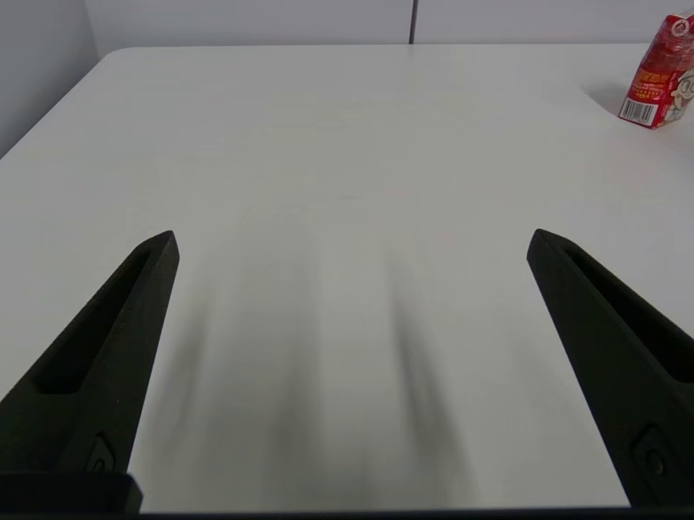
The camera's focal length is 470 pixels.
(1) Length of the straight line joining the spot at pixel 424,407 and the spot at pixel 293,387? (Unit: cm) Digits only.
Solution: 6.0
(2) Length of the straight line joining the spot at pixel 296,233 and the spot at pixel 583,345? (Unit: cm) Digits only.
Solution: 22.1
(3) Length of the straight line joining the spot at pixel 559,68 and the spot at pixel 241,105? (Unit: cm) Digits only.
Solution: 35.7
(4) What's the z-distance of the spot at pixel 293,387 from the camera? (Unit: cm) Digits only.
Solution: 21.5
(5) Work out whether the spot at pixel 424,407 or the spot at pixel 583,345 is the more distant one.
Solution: spot at pixel 424,407
